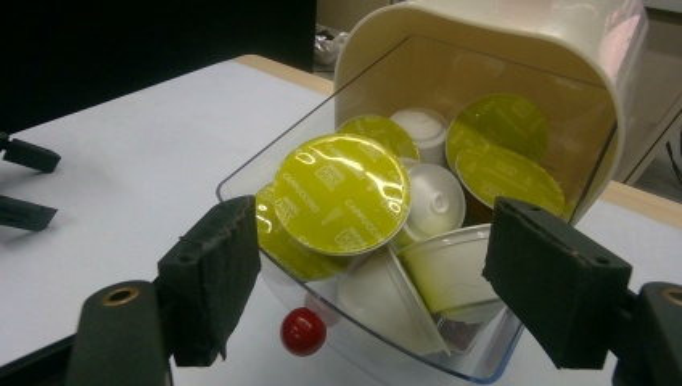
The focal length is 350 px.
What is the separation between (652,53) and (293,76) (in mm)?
1332

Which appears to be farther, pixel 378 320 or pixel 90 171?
pixel 90 171

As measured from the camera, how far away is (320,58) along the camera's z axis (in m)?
2.085

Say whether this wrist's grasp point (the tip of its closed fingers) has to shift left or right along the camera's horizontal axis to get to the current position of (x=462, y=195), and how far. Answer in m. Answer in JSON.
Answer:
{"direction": "right", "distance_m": 0.047}

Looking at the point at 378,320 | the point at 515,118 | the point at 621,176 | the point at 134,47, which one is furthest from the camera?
the point at 621,176

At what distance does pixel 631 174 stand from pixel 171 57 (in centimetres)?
173.0

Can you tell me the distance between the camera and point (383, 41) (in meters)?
0.177

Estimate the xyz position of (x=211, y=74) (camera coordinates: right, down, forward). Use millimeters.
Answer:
(-208, -191, 563)

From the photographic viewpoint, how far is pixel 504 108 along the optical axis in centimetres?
18.2

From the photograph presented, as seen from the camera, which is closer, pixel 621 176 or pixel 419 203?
pixel 419 203

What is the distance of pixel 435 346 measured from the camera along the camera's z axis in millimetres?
134

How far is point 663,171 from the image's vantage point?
1623 mm

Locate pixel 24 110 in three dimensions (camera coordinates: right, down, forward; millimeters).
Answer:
(-510, -134, 561)

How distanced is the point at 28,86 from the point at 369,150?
26.85 inches

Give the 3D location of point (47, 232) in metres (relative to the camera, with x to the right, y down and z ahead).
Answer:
(-0.259, 0.035, 0.307)

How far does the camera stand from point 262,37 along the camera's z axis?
0.901 metres

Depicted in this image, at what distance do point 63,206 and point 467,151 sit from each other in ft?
1.198

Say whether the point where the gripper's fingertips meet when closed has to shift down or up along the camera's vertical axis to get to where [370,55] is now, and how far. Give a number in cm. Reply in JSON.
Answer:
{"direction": "up", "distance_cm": 7.7}

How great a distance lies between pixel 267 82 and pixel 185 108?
0.135 m

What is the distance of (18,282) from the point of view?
26.9 cm

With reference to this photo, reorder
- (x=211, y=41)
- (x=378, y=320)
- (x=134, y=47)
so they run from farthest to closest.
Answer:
(x=211, y=41)
(x=134, y=47)
(x=378, y=320)

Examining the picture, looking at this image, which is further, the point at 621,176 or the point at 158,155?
the point at 621,176

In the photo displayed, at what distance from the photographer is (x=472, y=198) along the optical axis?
164 millimetres

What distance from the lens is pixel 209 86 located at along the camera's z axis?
0.534 metres

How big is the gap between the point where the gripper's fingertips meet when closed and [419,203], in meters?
0.045

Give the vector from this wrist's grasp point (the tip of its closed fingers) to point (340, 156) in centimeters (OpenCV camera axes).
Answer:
(-0.9, -2.1, 2.5)

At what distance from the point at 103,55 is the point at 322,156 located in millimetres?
691
